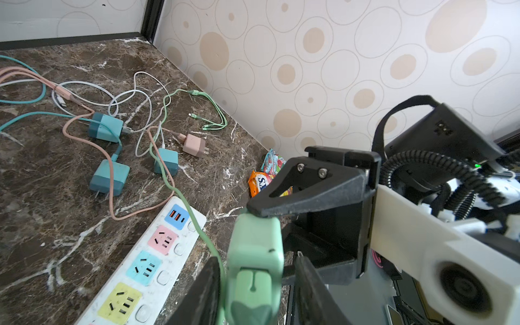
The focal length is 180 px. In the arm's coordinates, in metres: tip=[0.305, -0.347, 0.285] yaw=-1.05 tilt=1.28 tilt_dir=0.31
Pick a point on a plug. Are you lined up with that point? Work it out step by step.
Plug: at (254, 253)
Going straight down, the gripper lands at: (149, 314)
Offset right in the picture: about -0.012 m, after correcting for the viewing angle (in raw pixels, the point is right of the landing spot)
Offset up in the picture: about 0.001 m
Picture right, in the arm's axes = (cos(yaw), sin(yaw)) = (cos(-1.05), sin(-1.05)) = (0.498, -0.867)
Picture up, in the arm's axes = (-sin(yaw), cos(yaw)) = (0.867, 0.498)
Move = offset right * picture right + offset up * picture up = -0.012 * (0.498, -0.867) + 0.001 * (0.867, 0.498) = (-0.005, 0.011) m
Target = tip + move = (0.305, -0.347) + (-0.005, 0.011) = (0.300, -0.336) m
Distance to move = sqrt((-0.005)^2 + 0.011^2) = 0.012 m
Lined up (within 0.02 m)? 0.012 < 0.02, so yes
